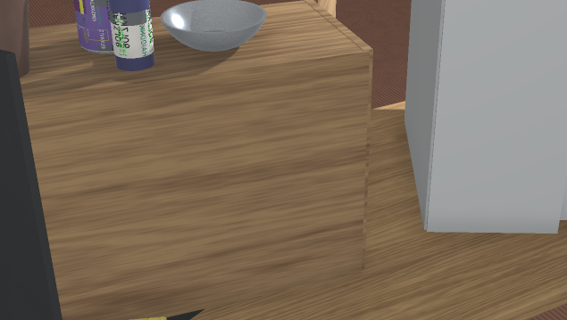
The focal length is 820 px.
farther from viewpoint the bowl seen at x=213, y=21 vs the bottle seen at x=130, y=19	The bowl
nearer to lens (point x=536, y=173 / point x=139, y=20)	Point x=139, y=20
point x=299, y=220 vs point x=3, y=105 closest	Point x=3, y=105
straight-line distance the bottle seen at x=130, y=19 to the bowl seen at x=213, y=21	6 inches
shallower of point x=104, y=262 and point x=487, y=227	Point x=104, y=262
3D dist point x=104, y=262 to point x=487, y=227	21 inches
distance camera to point x=347, y=233	42 inches
